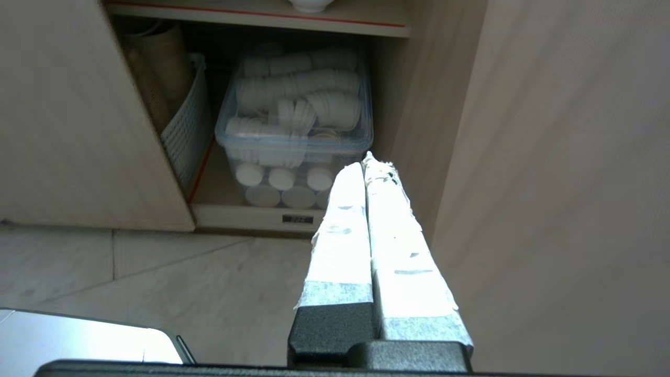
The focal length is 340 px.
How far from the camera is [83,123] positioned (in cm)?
53.6

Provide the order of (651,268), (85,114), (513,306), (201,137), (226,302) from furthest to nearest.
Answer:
(201,137)
(226,302)
(85,114)
(513,306)
(651,268)

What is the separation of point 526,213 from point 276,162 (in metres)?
0.52

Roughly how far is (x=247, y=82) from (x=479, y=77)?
58.1cm

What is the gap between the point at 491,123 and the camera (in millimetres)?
290

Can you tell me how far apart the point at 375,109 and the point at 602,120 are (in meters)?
0.59

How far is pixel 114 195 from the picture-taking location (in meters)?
0.68

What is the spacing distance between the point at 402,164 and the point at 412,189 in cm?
6.4

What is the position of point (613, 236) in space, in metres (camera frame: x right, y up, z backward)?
(0.155, -0.026, -0.187)

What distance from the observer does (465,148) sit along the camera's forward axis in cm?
33.4

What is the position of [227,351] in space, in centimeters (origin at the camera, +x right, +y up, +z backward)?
(-22.2, -32.6, -67.7)

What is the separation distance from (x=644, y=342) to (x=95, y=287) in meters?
0.90

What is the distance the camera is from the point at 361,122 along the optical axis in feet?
2.36

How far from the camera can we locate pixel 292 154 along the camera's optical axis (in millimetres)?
656

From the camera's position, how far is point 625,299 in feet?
0.59

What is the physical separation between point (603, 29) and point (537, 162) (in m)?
0.09

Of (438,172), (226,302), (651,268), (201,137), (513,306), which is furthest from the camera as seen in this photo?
(201,137)

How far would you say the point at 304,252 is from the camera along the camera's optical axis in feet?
2.74

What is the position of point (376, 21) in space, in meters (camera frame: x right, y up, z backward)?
(0.062, 0.271, -0.538)

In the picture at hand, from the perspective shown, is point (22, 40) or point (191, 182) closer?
point (22, 40)

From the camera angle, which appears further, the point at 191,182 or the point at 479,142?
the point at 191,182

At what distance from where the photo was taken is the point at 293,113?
710mm
